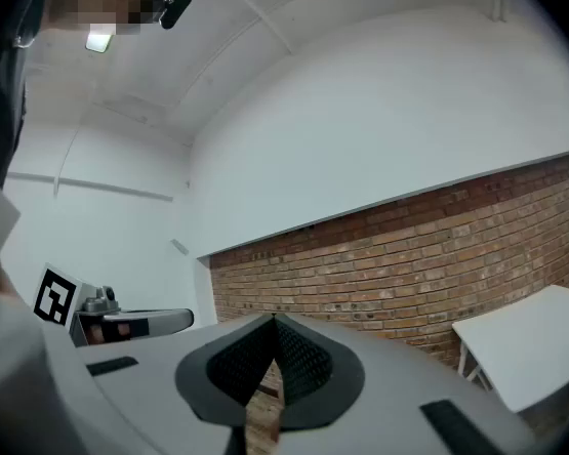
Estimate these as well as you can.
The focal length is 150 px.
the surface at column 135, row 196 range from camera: 116 cm
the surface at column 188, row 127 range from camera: 165 cm
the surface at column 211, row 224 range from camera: 130 cm
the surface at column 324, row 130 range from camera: 82 cm
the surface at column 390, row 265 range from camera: 72 cm
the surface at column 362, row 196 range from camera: 70 cm
